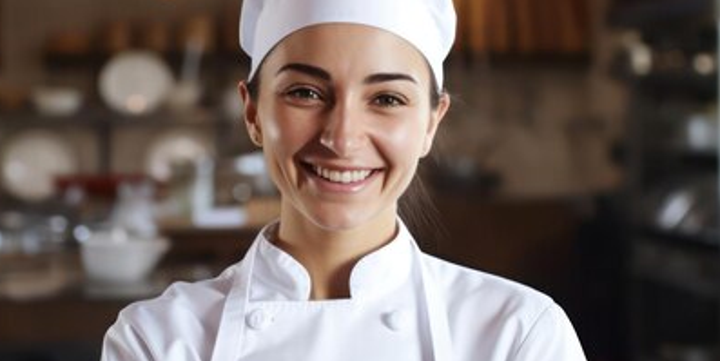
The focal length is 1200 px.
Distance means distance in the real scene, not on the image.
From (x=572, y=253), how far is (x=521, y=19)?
1.61 metres

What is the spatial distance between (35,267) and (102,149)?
4154mm

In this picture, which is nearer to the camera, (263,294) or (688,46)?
(263,294)

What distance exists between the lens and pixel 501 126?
8.21 m

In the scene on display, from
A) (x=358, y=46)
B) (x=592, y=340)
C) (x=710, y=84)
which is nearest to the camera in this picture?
(x=358, y=46)

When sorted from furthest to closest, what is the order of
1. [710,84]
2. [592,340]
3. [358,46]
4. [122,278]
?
[592,340], [710,84], [122,278], [358,46]

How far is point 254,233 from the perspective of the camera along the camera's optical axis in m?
4.16

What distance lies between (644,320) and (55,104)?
12.0 ft

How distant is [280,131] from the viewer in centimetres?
134

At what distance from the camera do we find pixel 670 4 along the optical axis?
5.81 meters

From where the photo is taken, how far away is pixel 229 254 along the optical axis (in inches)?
162

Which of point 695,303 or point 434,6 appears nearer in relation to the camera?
point 434,6

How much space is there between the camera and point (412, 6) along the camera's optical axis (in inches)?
54.2

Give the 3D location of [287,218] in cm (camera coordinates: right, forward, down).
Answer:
(-9, 145, 5)

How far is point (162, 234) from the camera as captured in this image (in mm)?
4211

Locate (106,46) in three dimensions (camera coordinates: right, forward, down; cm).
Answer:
(-162, 764, -86)

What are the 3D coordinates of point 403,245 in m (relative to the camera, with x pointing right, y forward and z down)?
(0.05, 1.46, 0.08)

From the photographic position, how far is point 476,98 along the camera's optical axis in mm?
8131

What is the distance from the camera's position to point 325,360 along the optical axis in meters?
1.36

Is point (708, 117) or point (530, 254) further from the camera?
point (530, 254)

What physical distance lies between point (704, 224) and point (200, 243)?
2.60 metres

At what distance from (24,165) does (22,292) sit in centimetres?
472

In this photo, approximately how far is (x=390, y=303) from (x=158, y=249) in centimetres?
196
